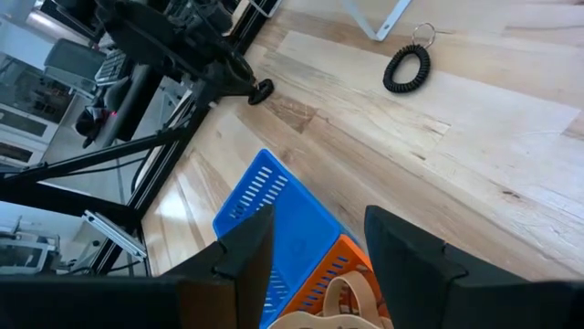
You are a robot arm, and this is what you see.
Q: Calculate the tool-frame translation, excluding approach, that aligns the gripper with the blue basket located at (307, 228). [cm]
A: 0.5 cm right / 12.3 cm down
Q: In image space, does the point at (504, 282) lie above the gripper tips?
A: no
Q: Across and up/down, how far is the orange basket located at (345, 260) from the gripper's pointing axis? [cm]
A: 3.2 cm right / 10.2 cm down
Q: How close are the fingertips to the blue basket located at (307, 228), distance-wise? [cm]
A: 22.5 cm
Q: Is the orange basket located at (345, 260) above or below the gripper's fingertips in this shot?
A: below
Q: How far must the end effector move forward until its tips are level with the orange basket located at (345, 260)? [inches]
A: 4.2 in
